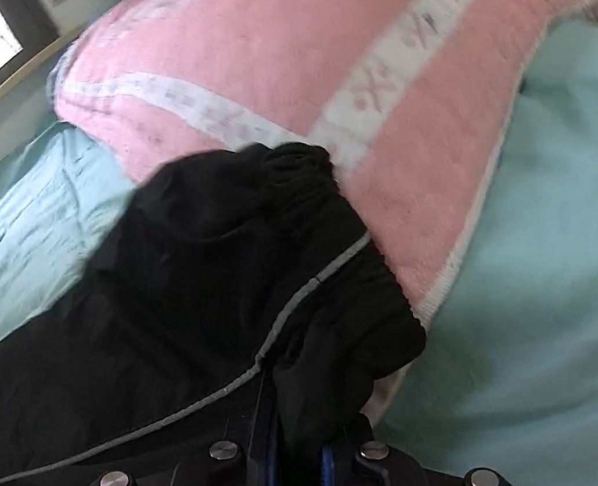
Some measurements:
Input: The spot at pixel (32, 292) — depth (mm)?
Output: Roughly 302 mm.
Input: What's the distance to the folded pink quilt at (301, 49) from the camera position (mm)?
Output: Roughly 168 mm.
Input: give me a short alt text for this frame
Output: Robot gripper grasping a black garment over a bed with pink and teal fabrics.
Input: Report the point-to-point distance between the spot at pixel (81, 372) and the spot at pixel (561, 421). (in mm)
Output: Approximately 197 mm.
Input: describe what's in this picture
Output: A gripper holds a black garment with grey piping and a gathered elastic edge, with a pink and white padded textile on teal bedding behind it.
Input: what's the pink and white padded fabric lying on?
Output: the light teal bedding
